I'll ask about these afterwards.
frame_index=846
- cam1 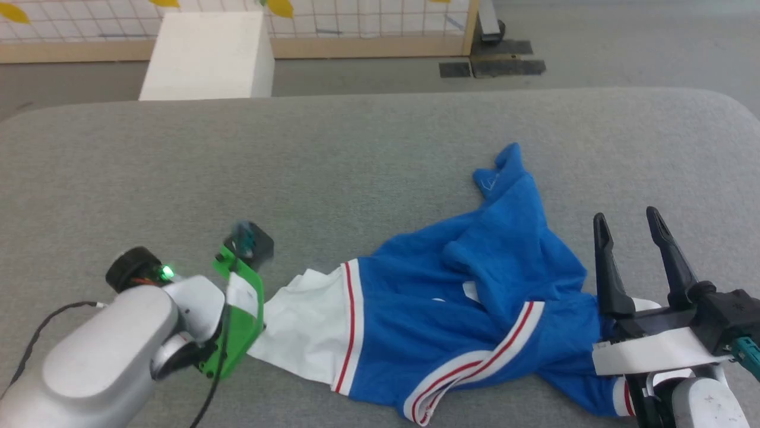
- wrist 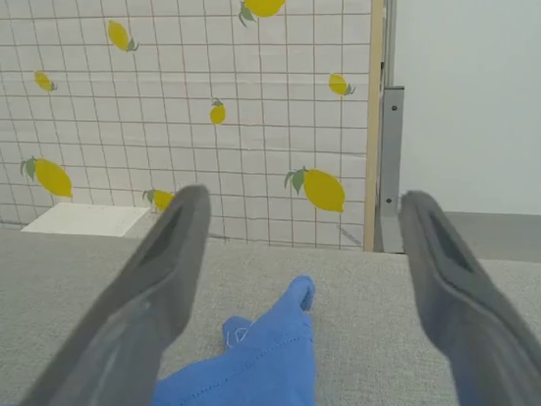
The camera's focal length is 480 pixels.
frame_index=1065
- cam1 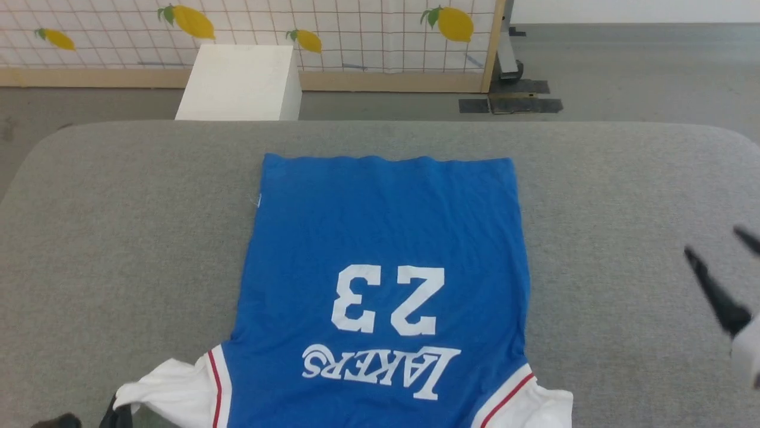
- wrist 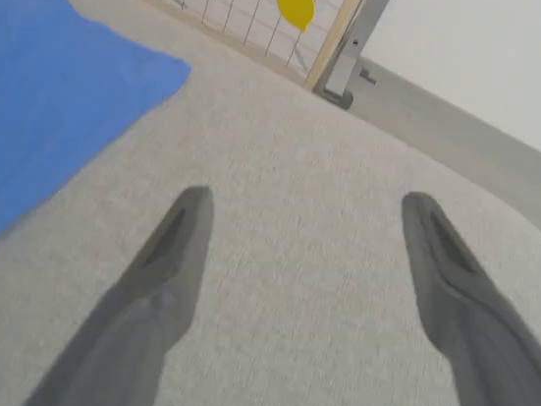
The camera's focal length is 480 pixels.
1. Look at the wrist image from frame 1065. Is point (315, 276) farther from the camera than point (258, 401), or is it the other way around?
It's point (315, 276).
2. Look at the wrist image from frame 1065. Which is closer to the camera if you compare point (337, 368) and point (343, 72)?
The nearer one is point (337, 368).
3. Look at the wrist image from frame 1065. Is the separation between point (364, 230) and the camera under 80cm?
Yep
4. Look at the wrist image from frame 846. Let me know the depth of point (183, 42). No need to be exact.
The depth is 88cm.
